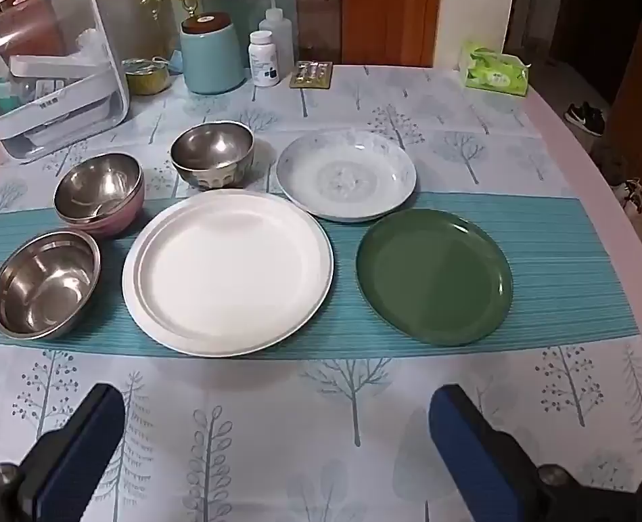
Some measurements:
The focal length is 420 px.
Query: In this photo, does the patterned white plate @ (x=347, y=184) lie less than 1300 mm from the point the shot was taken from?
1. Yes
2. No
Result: 1. Yes
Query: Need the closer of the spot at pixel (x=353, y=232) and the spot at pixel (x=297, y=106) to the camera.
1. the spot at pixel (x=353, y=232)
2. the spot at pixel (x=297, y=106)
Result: 1. the spot at pixel (x=353, y=232)
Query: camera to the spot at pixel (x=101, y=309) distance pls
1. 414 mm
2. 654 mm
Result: 1. 414 mm
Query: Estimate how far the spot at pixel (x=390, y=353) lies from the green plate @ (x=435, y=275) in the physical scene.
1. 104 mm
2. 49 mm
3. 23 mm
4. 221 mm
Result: 1. 104 mm
